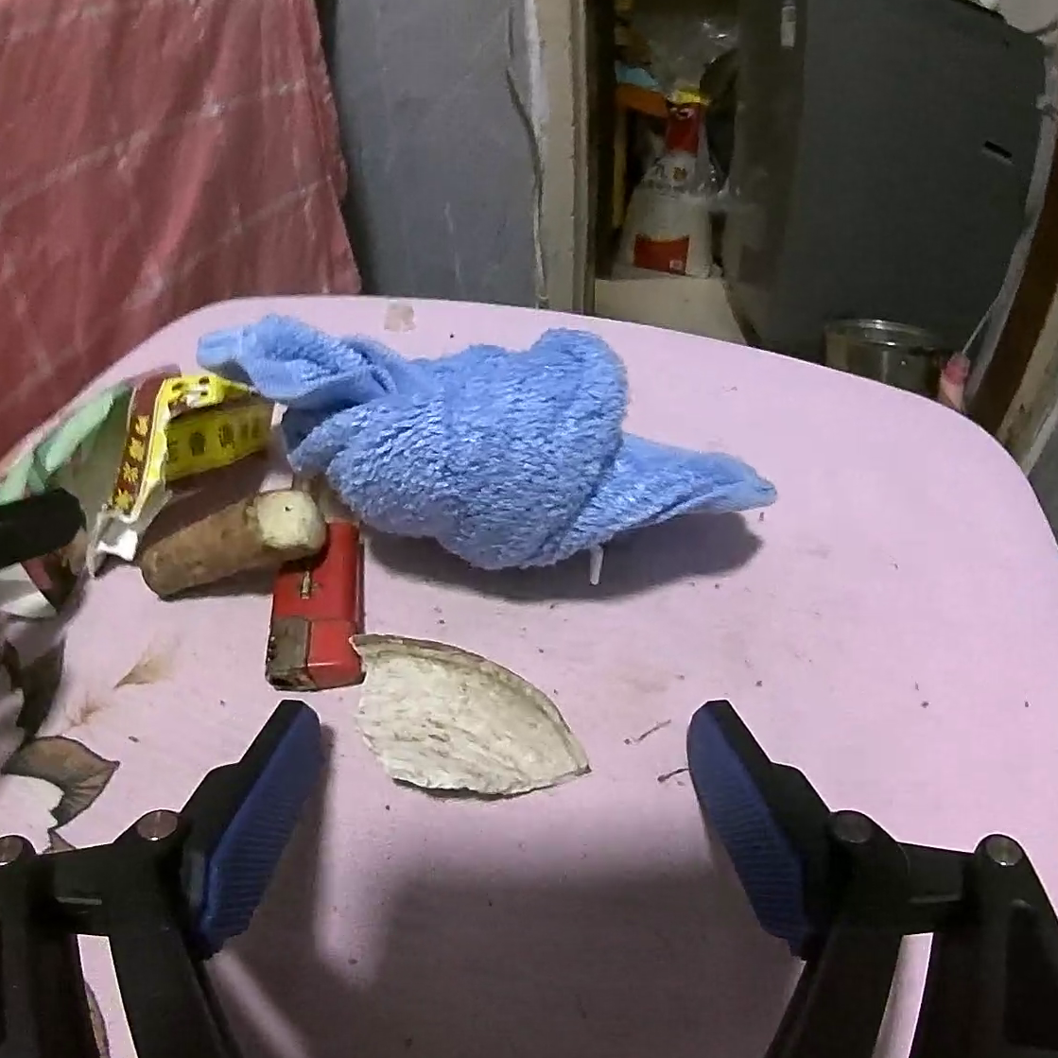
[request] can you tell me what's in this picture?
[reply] a black gripper with blue pads reaches over a pink table that has a crumpled fuzzy cloth, a red lighter-like object, a pale curved shard and some wrappers on it.
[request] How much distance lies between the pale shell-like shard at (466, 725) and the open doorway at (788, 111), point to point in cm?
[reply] About 109.3 centimetres
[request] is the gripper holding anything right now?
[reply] no, its jaws are open and there's nothing between the pads.
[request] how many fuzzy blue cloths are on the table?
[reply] just one
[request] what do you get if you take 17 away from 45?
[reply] 45 minus 17 is 28.
